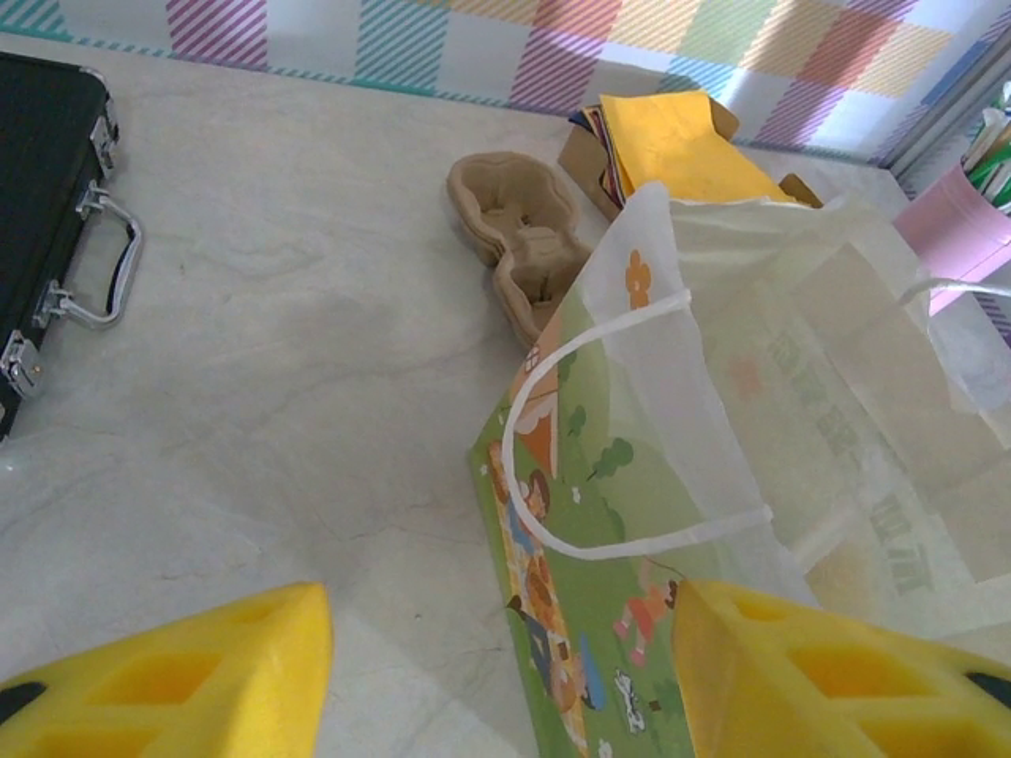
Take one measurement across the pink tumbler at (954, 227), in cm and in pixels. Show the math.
Real size ≈ 9.8 cm
Edges: (925, 193), (992, 271)
Size in the image = sqrt((992 - 925)^2 + (271 - 193)^2) = 103 px
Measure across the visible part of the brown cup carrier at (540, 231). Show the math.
Real size ≈ 9.3 cm
Edges: (481, 259), (577, 214)
Size in the image = sqrt((577 - 481)^2 + (259 - 214)^2) = 106 px
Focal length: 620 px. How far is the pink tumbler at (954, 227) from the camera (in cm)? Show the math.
Depth = focal length * real size / size in the image = 620 * 9.8 / 103 = 59.0 cm
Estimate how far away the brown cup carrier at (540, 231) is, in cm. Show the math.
Depth = focal length * real size / size in the image = 620 * 9.3 / 106 = 54.4 cm
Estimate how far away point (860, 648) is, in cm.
7.0
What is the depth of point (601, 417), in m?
0.274
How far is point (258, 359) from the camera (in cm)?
44.4
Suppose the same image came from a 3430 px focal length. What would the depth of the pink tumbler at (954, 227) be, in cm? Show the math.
Depth = focal length * real size / size in the image = 3430 * 9.8 / 103 = 326.3 cm
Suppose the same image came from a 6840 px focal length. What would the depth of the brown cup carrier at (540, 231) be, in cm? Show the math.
Depth = focal length * real size / size in the image = 6840 * 9.3 / 106 = 600.1 cm
